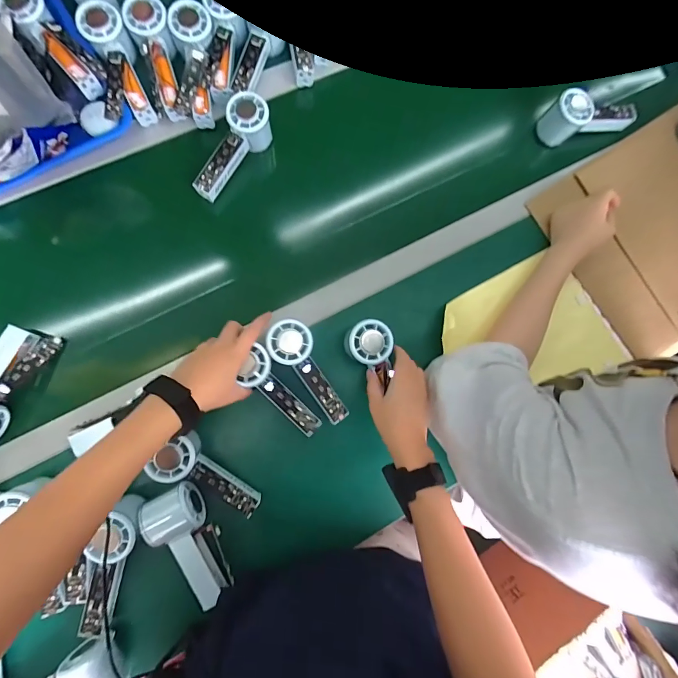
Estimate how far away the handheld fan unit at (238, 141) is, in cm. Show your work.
Edge pixels: (259, 95), (211, 203)
Real span ≈ 16.8 cm
Span in the image = √((259 − 211)² + (203 − 95)²) = 118 px
Focal length ≈ 360 px
Depth = focal length × real span ÷ span in the image = 360 × 16.8 ÷ 118 = 51.3 cm
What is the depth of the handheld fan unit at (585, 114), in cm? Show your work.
Edge pixels: (535, 131), (635, 107)
Real span ≈ 16.2 cm
Span in the image = √((635 − 535)² + (131 − 107)²) = 103 px
Depth = focal length × real span ÷ span in the image = 360 × 16.2 ÷ 103 = 56.6 cm
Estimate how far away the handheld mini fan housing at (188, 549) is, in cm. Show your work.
Edge pixels: (150, 500), (213, 607)
Real span ≈ 15.7 cm
Span in the image = √((213 − 150)² + (607 − 500)²) = 124 px
Depth = focal length × real span ÷ span in the image = 360 × 15.7 ÷ 124 = 45.6 cm
